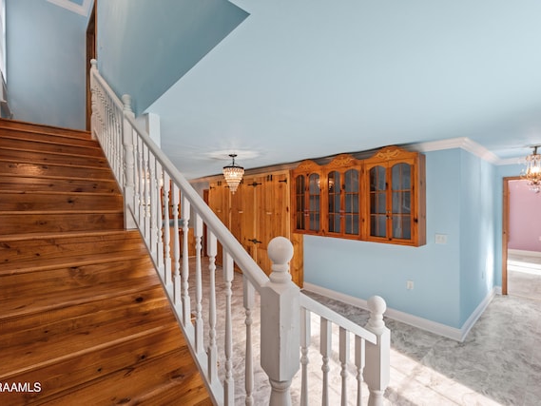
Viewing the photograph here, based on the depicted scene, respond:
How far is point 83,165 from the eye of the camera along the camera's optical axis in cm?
233

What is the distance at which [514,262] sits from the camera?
21.0 ft

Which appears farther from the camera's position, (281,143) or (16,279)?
(281,143)

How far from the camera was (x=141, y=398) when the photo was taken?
41.1 inches

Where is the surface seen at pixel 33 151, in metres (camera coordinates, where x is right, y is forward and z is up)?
(-2.08, 2.21, 0.45)

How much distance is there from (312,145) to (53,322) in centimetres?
282

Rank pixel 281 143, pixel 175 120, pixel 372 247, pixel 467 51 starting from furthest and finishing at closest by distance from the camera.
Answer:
pixel 372 247 → pixel 281 143 → pixel 175 120 → pixel 467 51

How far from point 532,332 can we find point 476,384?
1.54m

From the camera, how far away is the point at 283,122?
7.41 ft

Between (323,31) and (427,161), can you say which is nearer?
(323,31)

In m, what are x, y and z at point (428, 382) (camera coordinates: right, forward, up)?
(1.34, 2.27, -1.53)

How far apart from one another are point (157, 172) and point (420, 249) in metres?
3.16

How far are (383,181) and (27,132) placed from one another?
3.81 m

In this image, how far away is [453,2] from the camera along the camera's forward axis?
934mm

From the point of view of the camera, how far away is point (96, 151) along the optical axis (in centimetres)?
265

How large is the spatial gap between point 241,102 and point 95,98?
2.14 metres

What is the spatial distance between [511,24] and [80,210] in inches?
103

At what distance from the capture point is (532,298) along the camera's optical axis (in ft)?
13.6

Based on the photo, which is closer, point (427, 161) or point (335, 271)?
point (427, 161)

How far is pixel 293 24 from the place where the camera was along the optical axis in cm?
103

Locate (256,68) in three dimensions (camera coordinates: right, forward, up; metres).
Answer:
(-0.08, 1.35, 0.70)

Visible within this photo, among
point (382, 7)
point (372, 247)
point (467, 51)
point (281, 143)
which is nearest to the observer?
point (382, 7)

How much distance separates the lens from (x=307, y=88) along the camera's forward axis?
1592 millimetres
